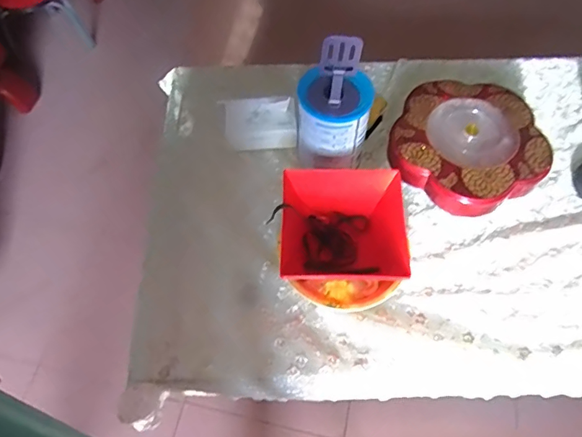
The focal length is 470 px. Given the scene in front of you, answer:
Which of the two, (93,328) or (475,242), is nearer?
(475,242)

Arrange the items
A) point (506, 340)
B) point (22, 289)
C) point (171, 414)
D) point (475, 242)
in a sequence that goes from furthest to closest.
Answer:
1. point (22, 289)
2. point (171, 414)
3. point (475, 242)
4. point (506, 340)

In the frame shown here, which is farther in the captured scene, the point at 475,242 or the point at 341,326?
the point at 475,242

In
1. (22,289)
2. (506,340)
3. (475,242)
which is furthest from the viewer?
(22,289)

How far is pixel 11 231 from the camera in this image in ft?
4.789

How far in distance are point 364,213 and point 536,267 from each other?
1.039 feet

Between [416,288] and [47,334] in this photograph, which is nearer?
[416,288]

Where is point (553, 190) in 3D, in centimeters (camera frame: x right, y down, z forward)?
(51.3, -5.5, 91.9)

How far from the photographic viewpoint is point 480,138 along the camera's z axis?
0.875 meters

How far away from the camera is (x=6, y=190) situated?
1557mm

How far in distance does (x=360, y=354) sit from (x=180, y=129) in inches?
23.29

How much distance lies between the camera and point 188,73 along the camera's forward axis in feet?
3.588

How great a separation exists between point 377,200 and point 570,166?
0.418 m

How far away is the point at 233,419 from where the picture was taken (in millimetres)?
1183

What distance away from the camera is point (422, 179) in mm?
849

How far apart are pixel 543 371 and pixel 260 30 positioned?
164.0 cm

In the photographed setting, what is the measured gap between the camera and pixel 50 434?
311mm

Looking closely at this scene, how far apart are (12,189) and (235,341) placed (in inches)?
46.20

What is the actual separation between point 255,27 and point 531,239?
1479 mm

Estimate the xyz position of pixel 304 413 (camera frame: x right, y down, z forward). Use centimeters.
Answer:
(3.4, 49.0, 118.3)

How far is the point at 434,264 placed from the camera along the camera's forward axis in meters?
0.843

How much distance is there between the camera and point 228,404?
1185mm

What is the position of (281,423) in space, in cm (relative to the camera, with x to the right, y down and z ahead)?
(-2.5, 51.2, 117.7)
